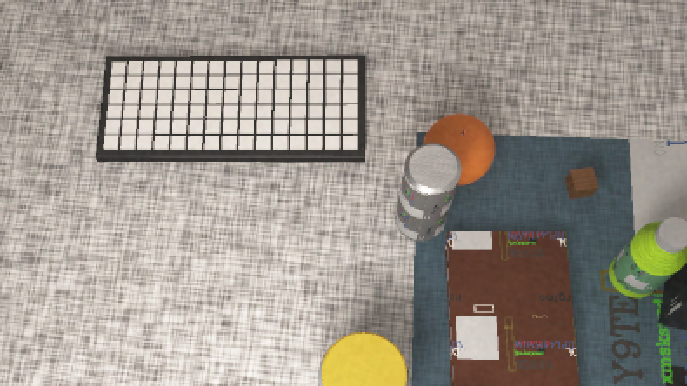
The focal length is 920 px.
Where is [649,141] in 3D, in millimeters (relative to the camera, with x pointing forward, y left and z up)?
(1044, -328, 54)

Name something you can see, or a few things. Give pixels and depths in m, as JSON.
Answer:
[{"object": "book", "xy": [510, 319], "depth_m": 0.943}, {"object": "cube", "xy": [581, 183], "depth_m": 0.997}]

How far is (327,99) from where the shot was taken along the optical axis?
3.417 ft

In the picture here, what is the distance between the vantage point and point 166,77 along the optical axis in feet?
3.447

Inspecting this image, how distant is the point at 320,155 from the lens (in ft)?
3.337

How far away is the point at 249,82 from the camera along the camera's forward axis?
1.049 metres

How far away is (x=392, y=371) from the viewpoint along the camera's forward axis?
2.676ft

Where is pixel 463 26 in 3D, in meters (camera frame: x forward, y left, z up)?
(1.101, -0.135, 0.190)

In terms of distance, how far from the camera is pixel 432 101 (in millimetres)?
1061

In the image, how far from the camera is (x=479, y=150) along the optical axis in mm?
966

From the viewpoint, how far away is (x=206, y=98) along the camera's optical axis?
1.044 m
